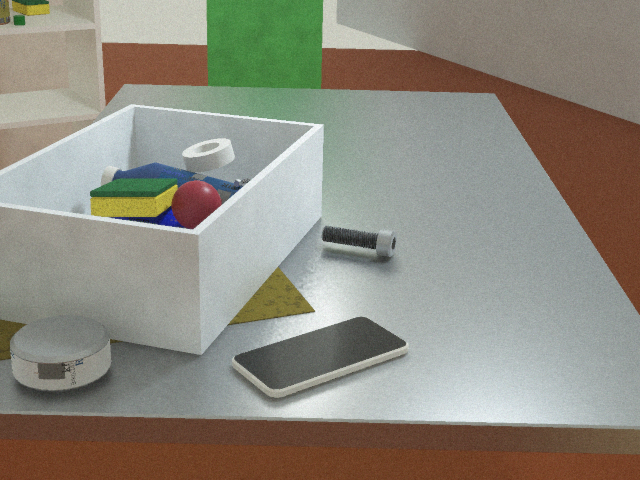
Along the viewing direction, how far away is the sponge seen at (133, 197) (m)? Tell me briefly. It's 0.960 m away.
Along the viewing direction, how far away is the phone seen at (318, 356) (m)? Tell me briefly. It's 0.885 m away.
Along the viewing direction, how far away is the spot at (556, 15) (m)? Tell me briefly. It's 4.397 m away.
Along the viewing direction, how far away is the can seen at (60, 353) (m)? Tell me briefly. It's 0.822 m away.
